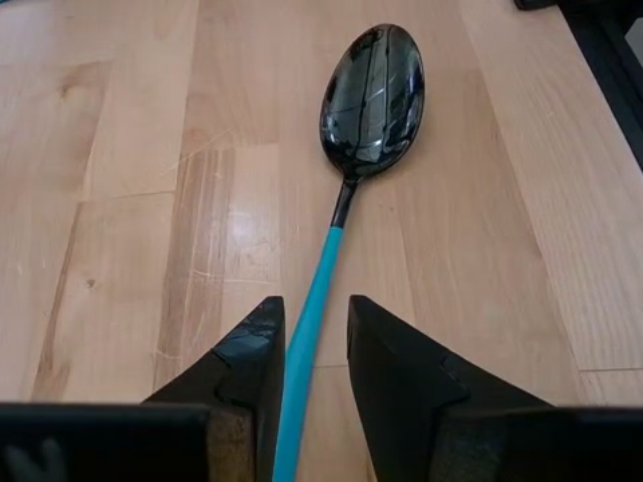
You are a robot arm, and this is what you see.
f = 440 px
Is the gripper's aim off the dark-bowled spoon at [377, 87] by no more than 50 millimetres? Reply YES or NO.
NO
In the direction the gripper is pointing, how far off is the dark-bowled spoon at [377, 87]? No need to be exact. Write numbers in words.
eighty-five millimetres
